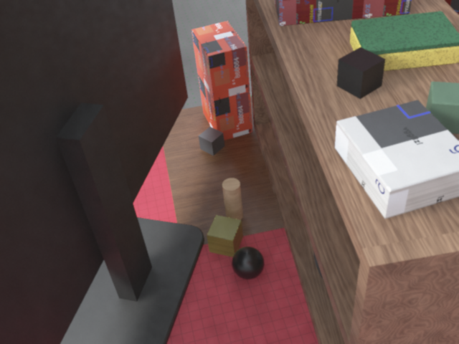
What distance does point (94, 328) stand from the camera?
2.195 ft

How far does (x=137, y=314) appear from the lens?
679 millimetres

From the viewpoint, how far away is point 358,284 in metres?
0.409

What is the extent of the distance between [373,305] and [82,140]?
0.974 feet

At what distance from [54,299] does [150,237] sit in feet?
0.763

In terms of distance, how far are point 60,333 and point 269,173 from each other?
0.398 m

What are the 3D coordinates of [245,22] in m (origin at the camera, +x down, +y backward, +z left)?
(-0.862, -3.137, -0.093)

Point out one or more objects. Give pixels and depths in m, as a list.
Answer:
- box [401,157]: 0.405 m
- ball [247,263]: 0.687 m

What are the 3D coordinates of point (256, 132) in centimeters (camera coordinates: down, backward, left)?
(-6.7, -92.6, -4.6)

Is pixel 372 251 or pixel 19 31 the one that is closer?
pixel 372 251

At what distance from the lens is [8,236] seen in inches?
18.22

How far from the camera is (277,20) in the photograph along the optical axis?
632mm

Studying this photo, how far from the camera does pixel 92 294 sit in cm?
70.5

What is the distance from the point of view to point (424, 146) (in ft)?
1.350

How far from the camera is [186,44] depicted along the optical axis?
3017mm

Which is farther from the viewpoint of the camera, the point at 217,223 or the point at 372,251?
the point at 217,223

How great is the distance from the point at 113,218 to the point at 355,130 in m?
0.293

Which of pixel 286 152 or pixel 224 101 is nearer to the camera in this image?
pixel 286 152
